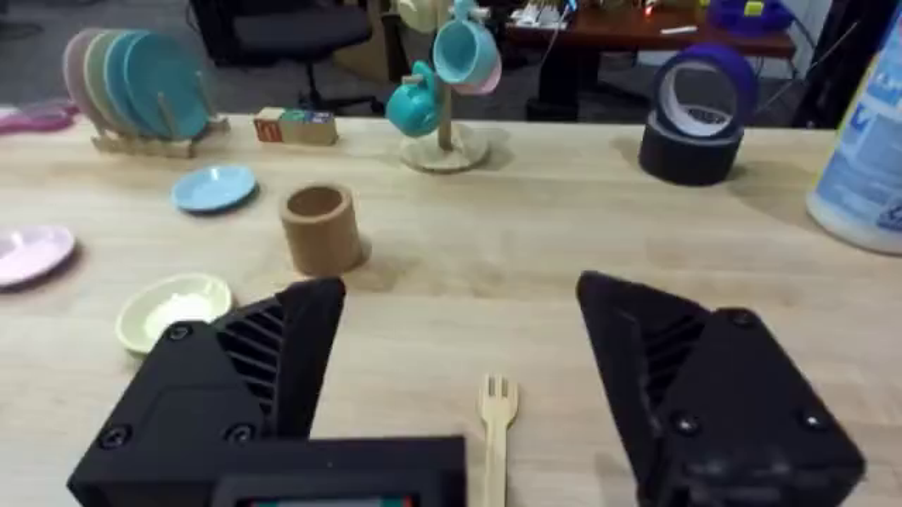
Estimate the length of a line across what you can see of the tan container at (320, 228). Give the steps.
Actual span ≈ 5.4 cm
Edge pixels: (287, 239), (355, 221)
Apparent span = √((355 − 287)² + (239 − 221)²) = 70 px
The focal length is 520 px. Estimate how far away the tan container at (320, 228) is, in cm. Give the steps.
Depth = focal length × actual span / apparent span = 520 × 5.4 / 70 = 40.1 cm
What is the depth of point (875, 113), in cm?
40.2
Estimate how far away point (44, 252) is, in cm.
44.4
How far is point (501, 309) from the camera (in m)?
0.39
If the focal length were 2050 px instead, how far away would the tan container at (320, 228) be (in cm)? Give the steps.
Depth = focal length × actual span / apparent span = 2050 × 5.4 / 70 = 158.1 cm
